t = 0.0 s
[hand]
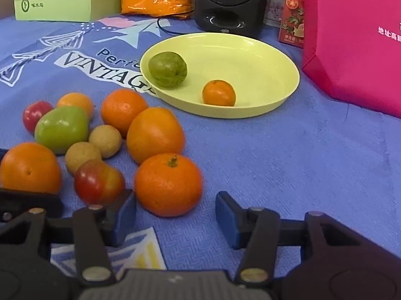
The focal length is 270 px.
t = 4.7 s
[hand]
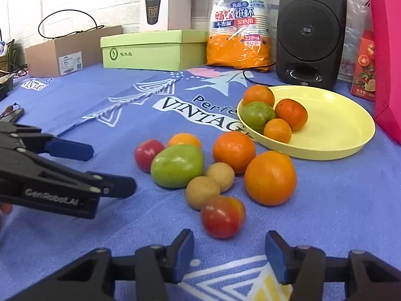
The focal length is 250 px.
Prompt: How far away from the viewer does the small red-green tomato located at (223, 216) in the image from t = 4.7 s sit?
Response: 16.0 cm.

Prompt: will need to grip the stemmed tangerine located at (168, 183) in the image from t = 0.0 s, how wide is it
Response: 4.1 cm.

